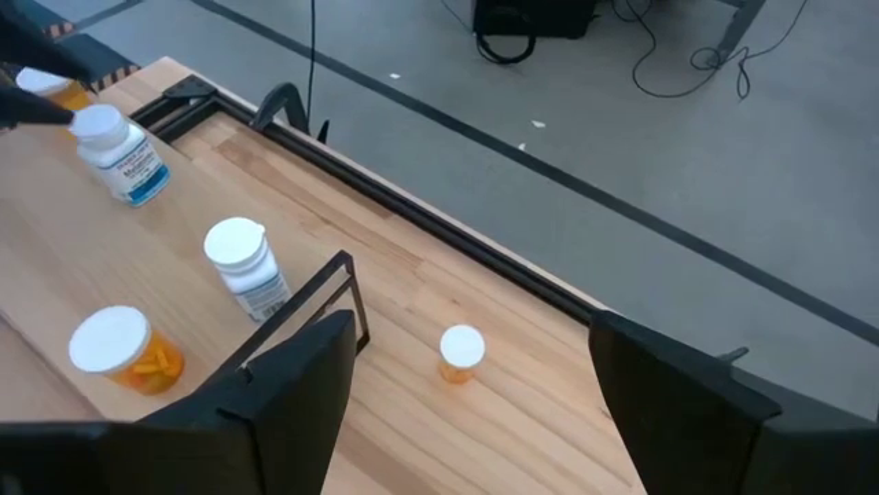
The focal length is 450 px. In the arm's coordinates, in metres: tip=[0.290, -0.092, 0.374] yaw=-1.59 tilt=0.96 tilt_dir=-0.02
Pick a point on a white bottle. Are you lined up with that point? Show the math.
White bottle: pixel (236, 245)
Spot straight below the gripper: below the image
Gap right in the image ≈ -0.148 m
Gap up in the image ≈ 0.129 m
Image right, in the arm's axes = (cos(yaw), sin(yaw)) = (cos(-1.59), sin(-1.59)) = (-0.019, -1.000)
Image up, in the arm's axes = (-sin(yaw), cos(yaw)) = (1.000, -0.019)
Move = gap right × image right + gap up × image up = -0.148 × (-0.019, -1.000) + 0.129 × (1.000, -0.019) = (0.132, 0.146) m
Target = tip + move = (0.290, -0.092) + (0.132, 0.146) = (0.422, 0.054) m
Length of the move = √(0.132² + 0.146²) = 0.197 m
Lined up (within 0.02 m)? 0.197 ≥ 0.02, so no
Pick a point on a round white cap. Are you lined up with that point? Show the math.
Round white cap: pixel (462, 344)
Spot straight below the gripper: below the image
Gap right in the image ≈ 0.016 m
Gap up in the image ≈ 0.130 m
Image right, in the arm's axes = (cos(yaw), sin(yaw)) = (cos(-1.59), sin(-1.59)) = (-0.019, -1.000)
Image up, in the arm's axes = (-sin(yaw), cos(yaw)) = (1.000, -0.019)
Move = gap right × image right + gap up × image up = 0.016 × (-0.019, -1.000) + 0.130 × (1.000, -0.019) = (0.130, -0.018) m
Target = tip + move = (0.290, -0.092) + (0.130, -0.018) = (0.420, -0.110) m
Length of the move = √(0.130² + (-0.018)²) = 0.131 m
Lined up (within 0.02 m)? 0.131 ≥ 0.02, so no
